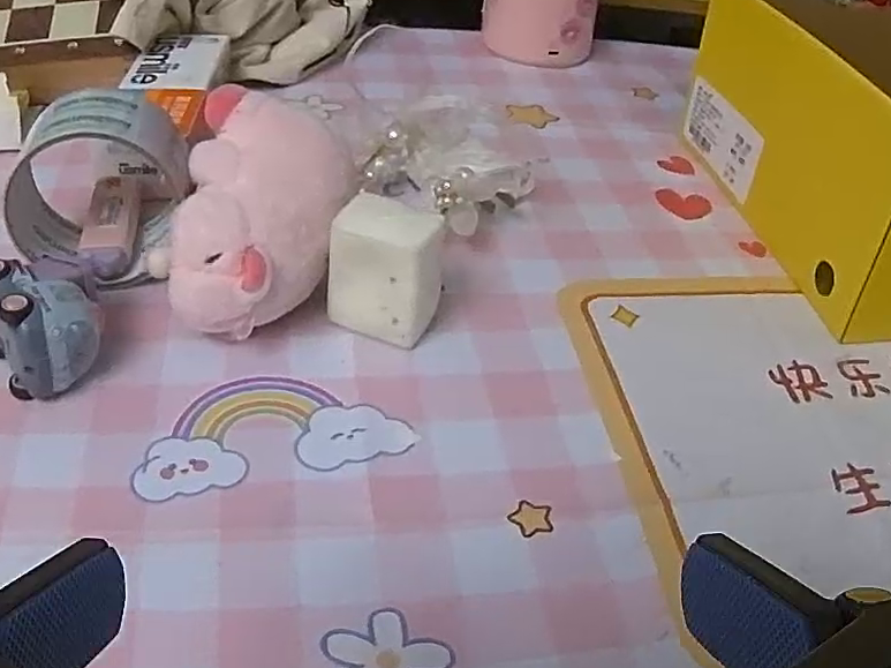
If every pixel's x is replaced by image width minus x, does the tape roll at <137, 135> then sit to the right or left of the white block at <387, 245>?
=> right
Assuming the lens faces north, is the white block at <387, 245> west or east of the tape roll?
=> east
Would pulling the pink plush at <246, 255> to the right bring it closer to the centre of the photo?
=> yes
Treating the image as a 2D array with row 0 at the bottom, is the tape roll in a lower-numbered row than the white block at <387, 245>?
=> no
